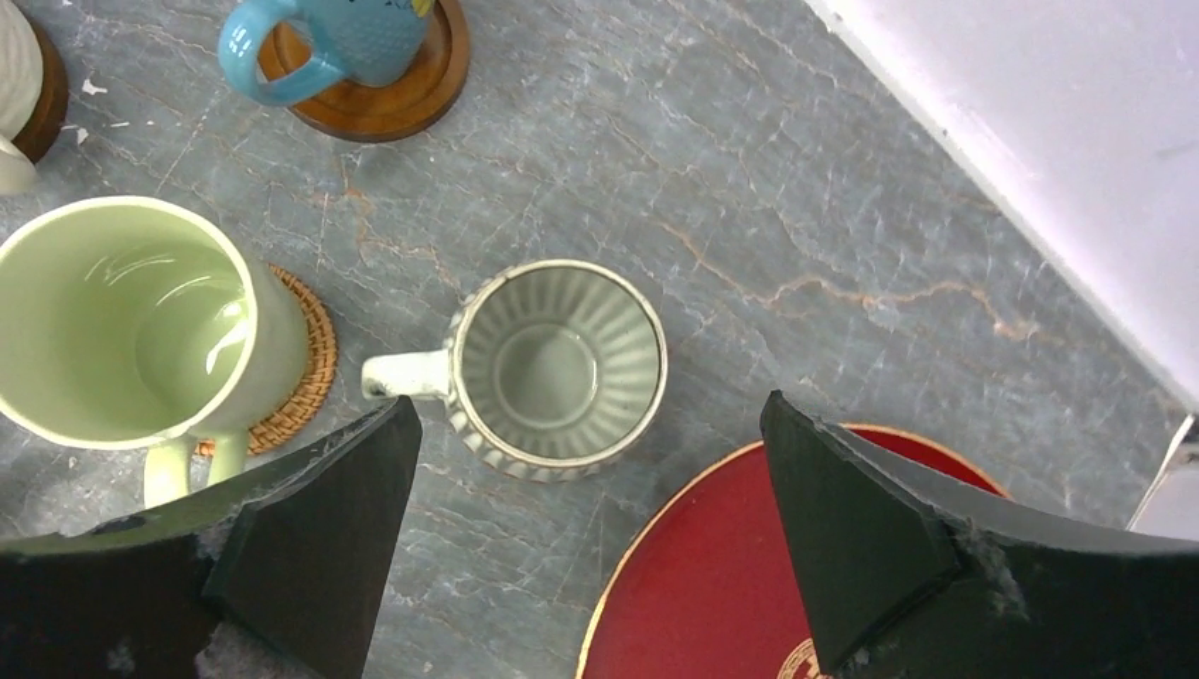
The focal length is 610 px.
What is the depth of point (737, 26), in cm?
38.2
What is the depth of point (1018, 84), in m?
0.362
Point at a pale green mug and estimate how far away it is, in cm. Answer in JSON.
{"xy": [156, 328], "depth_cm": 28.2}
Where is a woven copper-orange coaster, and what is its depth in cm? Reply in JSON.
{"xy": [293, 416], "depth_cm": 29.6}
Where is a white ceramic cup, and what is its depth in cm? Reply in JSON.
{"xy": [543, 374], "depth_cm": 32.5}
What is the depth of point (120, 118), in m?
0.303
